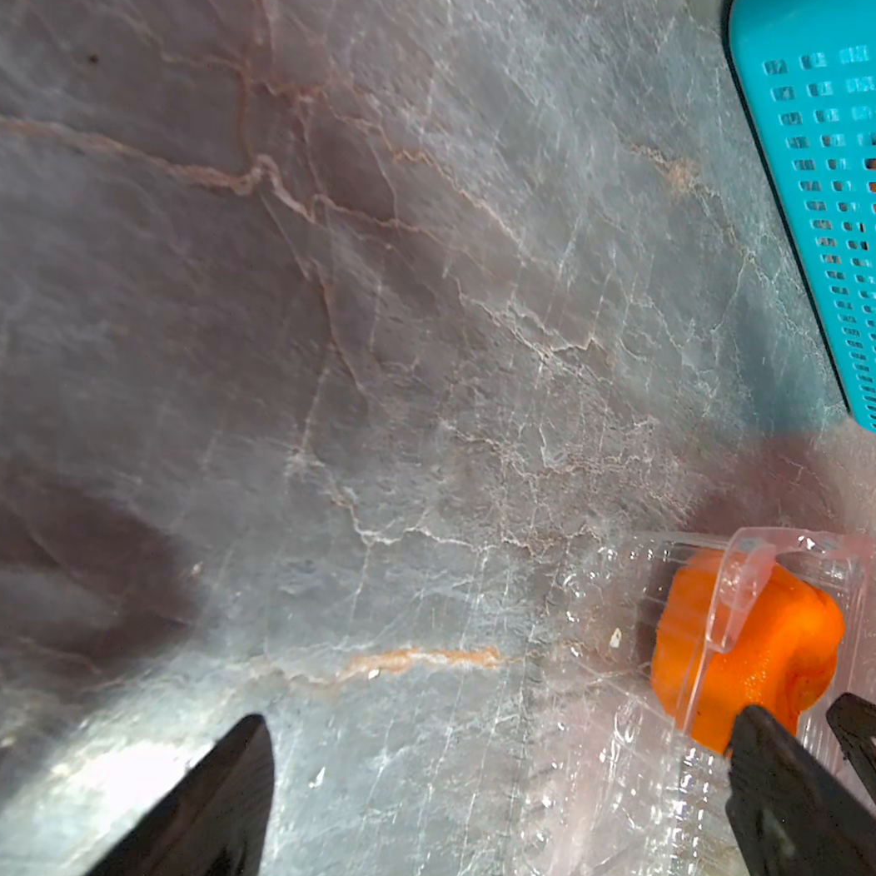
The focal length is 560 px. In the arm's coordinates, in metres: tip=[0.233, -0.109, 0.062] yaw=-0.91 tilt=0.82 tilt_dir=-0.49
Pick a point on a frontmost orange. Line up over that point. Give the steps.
Frontmost orange: pixel (778, 668)
Going straight down, the gripper lands at: (349, 620)
Gap right in the image ≈ 0.138 m
Gap up in the image ≈ -0.050 m
Image right, in the arm's axes = (cos(yaw), sin(yaw)) = (cos(-0.91), sin(-0.91)) = (0.614, -0.790)
Image up, in the arm's axes = (-sin(yaw), cos(yaw)) = (0.790, 0.614)
Move = gap right · image right + gap up · image up = 0.138 · (0.614, -0.790) + (-0.050) · (0.790, 0.614) = (0.045, -0.140) m
Goal = tip + move = (0.233, -0.109) + (0.045, -0.140) = (0.278, -0.249) m
Length of the move = √(0.045² + (-0.140)²) = 0.147 m
Lined up before the move (within 0.02 m)? 0.147 ≥ 0.02, so no
